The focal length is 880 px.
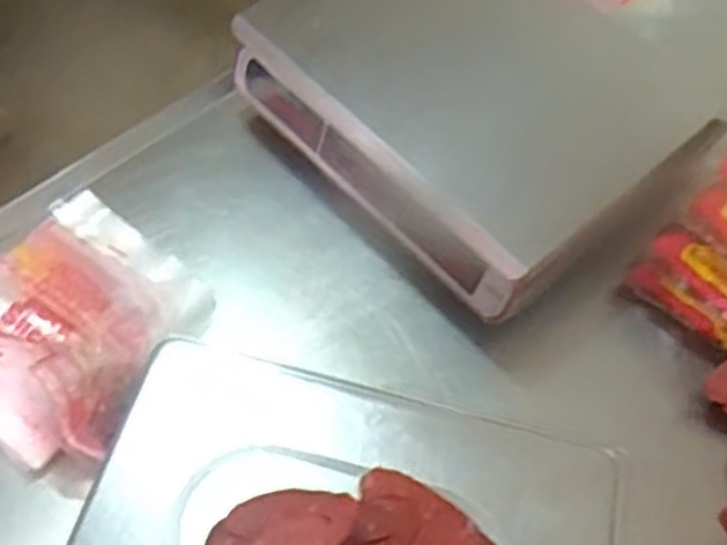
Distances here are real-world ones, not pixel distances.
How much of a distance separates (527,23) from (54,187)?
0.477m

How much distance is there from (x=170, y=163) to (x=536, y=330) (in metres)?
0.372

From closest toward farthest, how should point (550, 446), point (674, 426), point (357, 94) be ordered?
point (550, 446) → point (674, 426) → point (357, 94)

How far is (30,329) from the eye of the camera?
2.242ft

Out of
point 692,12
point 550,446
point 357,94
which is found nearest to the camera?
point 550,446

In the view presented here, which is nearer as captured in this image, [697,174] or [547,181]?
[697,174]

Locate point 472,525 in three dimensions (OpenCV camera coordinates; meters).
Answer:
(0.068, 0.159, 0.556)

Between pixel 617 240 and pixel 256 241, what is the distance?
1.042 feet

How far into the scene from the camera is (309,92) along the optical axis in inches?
30.07

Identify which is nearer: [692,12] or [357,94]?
[357,94]

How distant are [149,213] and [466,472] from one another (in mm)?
377

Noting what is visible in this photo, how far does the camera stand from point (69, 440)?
0.639 metres

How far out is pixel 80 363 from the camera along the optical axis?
648 millimetres

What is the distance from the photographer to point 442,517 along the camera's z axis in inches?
21.74

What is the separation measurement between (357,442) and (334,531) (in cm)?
9.5

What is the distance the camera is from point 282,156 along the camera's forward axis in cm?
86.1

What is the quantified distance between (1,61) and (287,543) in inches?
81.31

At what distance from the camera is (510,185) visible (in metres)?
0.886

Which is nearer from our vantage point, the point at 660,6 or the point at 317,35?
the point at 317,35

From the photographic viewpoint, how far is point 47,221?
2.467 feet

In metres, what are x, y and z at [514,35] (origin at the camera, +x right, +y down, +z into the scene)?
(0.148, -0.233, 0.869)

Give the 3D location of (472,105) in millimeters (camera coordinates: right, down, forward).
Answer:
(107, -164, 868)

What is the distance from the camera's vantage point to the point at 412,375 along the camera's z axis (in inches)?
28.56
